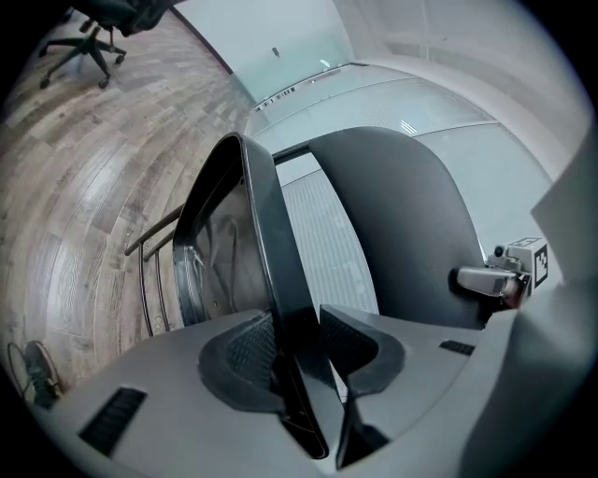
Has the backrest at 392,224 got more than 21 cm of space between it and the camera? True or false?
false
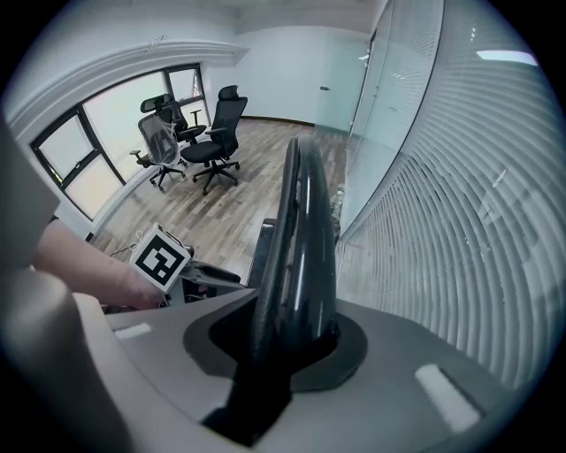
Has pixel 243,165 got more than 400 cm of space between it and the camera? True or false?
false
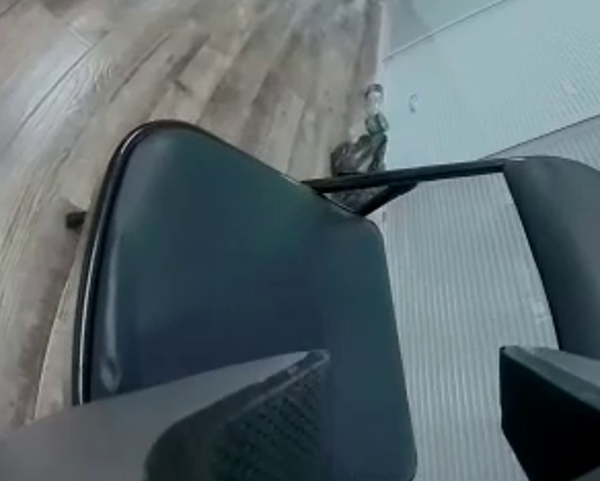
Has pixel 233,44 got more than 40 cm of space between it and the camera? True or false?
true
